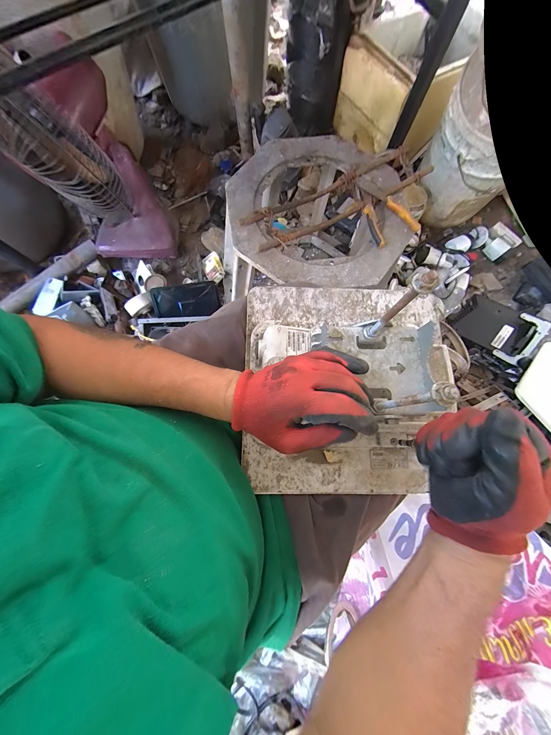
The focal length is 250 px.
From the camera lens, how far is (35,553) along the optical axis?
0.14 meters

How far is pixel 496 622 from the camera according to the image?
29.7cm

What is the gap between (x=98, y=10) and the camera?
1.126 feet

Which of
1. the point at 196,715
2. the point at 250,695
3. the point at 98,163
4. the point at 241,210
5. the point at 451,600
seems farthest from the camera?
the point at 250,695

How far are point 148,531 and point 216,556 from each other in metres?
0.06

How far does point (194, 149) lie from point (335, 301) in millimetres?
1066

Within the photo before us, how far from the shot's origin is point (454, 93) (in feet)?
2.10

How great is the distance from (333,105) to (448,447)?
1304 mm

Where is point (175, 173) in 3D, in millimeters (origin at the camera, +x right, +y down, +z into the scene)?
(-409, -793, 1007)

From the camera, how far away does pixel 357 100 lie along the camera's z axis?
2.742ft

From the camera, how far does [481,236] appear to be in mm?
875

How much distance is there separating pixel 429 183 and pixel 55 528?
114.7 cm

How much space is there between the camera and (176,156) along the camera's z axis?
3.309 feet

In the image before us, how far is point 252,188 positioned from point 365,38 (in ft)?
2.32

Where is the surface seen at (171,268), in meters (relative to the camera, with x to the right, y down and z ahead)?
(-0.373, -0.357, 0.885)

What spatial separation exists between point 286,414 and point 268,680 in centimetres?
91.1

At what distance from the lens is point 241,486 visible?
304 millimetres

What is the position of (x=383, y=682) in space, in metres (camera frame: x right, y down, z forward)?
(0.088, 0.256, 0.200)

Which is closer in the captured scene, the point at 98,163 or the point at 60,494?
the point at 60,494

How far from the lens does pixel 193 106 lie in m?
1.06

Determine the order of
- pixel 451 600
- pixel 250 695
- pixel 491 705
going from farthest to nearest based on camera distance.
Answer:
pixel 250 695, pixel 491 705, pixel 451 600

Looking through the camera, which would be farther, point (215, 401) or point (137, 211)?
point (137, 211)

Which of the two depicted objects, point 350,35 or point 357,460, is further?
point 350,35
